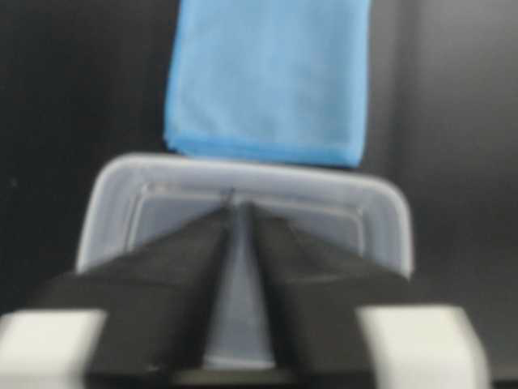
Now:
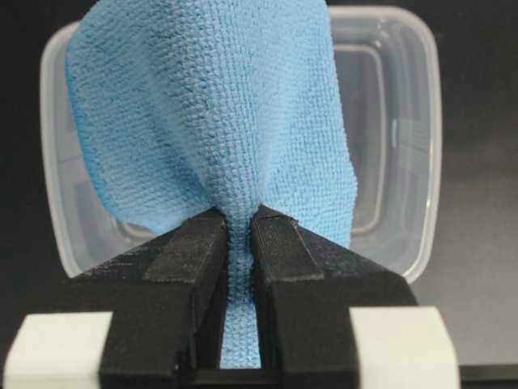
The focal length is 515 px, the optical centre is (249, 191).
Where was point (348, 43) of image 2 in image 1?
[336, 208]
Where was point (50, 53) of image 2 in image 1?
[106, 176]
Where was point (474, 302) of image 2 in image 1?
out of view
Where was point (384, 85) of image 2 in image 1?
[363, 244]
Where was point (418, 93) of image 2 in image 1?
[390, 251]
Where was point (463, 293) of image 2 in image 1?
out of view
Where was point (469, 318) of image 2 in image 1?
out of view
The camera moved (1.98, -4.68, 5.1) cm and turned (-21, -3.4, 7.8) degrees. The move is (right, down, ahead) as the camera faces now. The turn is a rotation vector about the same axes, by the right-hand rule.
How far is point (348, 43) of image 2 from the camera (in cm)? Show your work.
Match in image 1: (336, 208)
Lens distortion: small
Without the rotation = (336, 208) rotated by (21, 3.4, -7.8) degrees = (363, -3)
Parallax in y = -3 - 43 = -46 px
Pixels from centre = -3 - 191 = -194 px
Depth = (focal length * move down - pixels from centre * move ahead) / parallax = (515 * (-4.68) - (-194) * 5.1) / (-46) = (-2410.2 - (-989.4)) / (-46) = -1420.8 / (-46) = 30.9 cm
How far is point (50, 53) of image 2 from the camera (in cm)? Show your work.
Match in image 1: (106, 176)
Lens distortion: small
Without the rotation = (106, 176) rotated by (21, 3.4, -7.8) degrees = (115, -2)
Parallax in x = 115 - 50 = 65 px
Pixels from centre = 115 - 249 = -134 px
Depth = (focal length * move right - pixels from centre * move ahead) / parallax = (515 * 1.98 - (-134) * 5.1) / 65 = (1019.7 - (-683.4)) / 65 = 1703.1 / 65 = 26.2 cm
